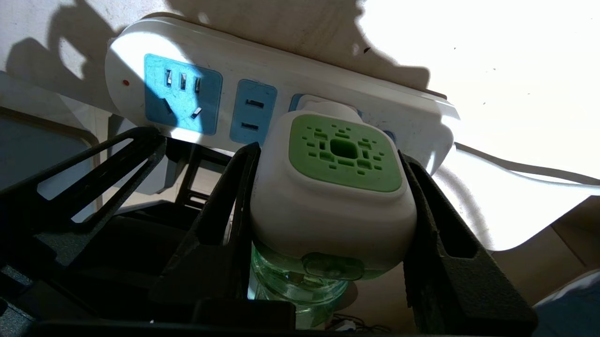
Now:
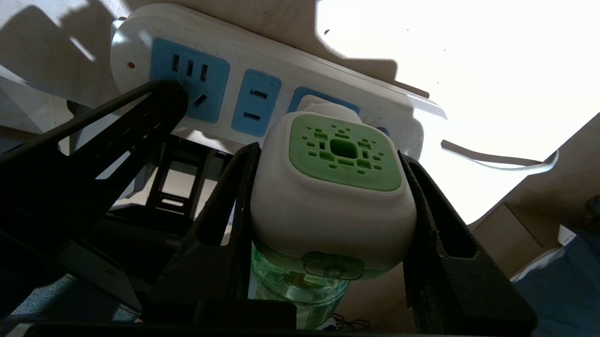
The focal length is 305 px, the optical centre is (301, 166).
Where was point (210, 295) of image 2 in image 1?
on the gripper
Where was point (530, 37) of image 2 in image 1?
out of view
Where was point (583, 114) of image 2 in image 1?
out of view
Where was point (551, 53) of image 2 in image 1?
out of view
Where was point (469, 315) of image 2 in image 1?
on the gripper
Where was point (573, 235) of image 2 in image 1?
out of view
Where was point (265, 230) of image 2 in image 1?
on the gripper
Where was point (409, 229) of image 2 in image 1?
on the gripper
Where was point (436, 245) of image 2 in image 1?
on the gripper
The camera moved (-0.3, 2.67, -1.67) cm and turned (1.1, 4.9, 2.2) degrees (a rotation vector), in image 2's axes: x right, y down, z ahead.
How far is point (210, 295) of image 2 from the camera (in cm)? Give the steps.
Same point in image 1: it moves with the camera, so can't triangulate
Depth ≈ 6.4 cm
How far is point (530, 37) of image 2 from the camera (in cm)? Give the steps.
Same point in image 1: out of view, so can't triangulate
Depth ≈ 17.7 cm
